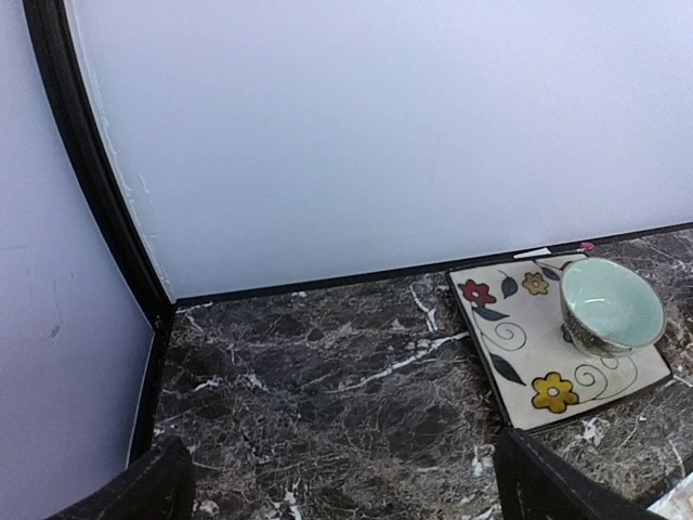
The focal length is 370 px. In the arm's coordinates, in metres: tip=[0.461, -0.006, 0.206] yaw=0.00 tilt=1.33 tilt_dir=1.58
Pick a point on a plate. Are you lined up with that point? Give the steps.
Plate: at (521, 358)
Going straight down, the gripper lands: below the image
Offset right in the image ≈ 0.163 m
Offset up in the image ≈ 0.156 m
Image right, in the arm's axes = (cos(yaw), sin(yaw)) = (cos(0.00), sin(0.00)) = (1.000, 0.000)
Image up, in the arm's axes = (-sin(yaw), cos(yaw)) = (0.000, 1.000)
Move = offset right · image right + offset up · image up = 0.163 · (1.000, 0.000) + 0.156 · (0.000, 1.000) = (0.163, 0.156) m
Target = tip + move = (0.461, -0.006) + (0.163, 0.156) = (0.624, 0.150) m
Length of the move = √(0.163² + 0.156²) = 0.226 m
Lined up (within 0.02 m)? 0.226 ≥ 0.02, so no
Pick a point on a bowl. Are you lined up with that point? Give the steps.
Bowl: at (610, 307)
Going straight down, the gripper lands: below the image
Offset right in the image ≈ 0.271 m
Offset up in the image ≈ 0.176 m
Image right, in the arm's axes = (cos(yaw), sin(yaw)) = (cos(0.00), sin(0.00)) = (1.000, 0.000)
Image up, in the arm's axes = (-sin(yaw), cos(yaw)) = (0.000, 1.000)
Move = offset right · image right + offset up · image up = 0.271 · (1.000, 0.000) + 0.176 · (0.000, 1.000) = (0.271, 0.176) m
Target = tip + move = (0.461, -0.006) + (0.271, 0.176) = (0.732, 0.170) m
Length of the move = √(0.271² + 0.176²) = 0.323 m
Lined up (within 0.02 m)? 0.323 ≥ 0.02, so no
